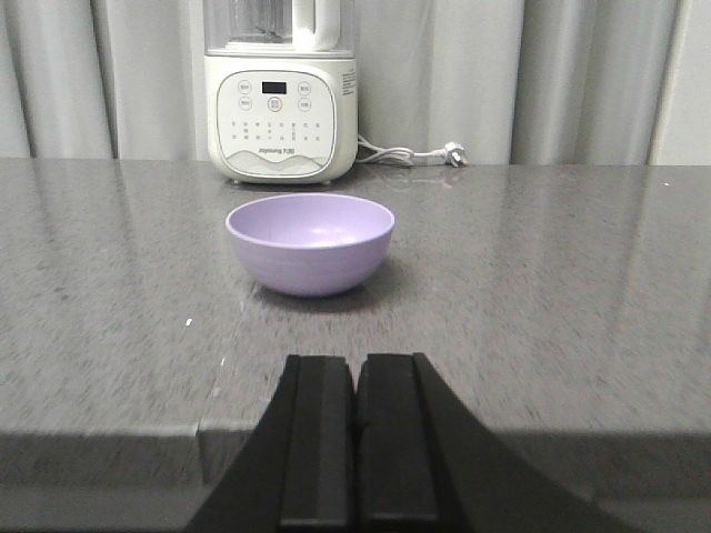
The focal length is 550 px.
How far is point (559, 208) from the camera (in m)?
0.67
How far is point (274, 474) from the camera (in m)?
0.08
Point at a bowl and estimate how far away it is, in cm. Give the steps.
Pixel: (292, 260)
Endpoints: (234, 244), (388, 244)
Span in the image = 388 - 234 = 154 px
Actual span ≈ 11.3 cm
Depth = focal length * actual span / span in the image = 550 * 11.3 / 154 = 40.4 cm
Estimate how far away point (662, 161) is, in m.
0.90
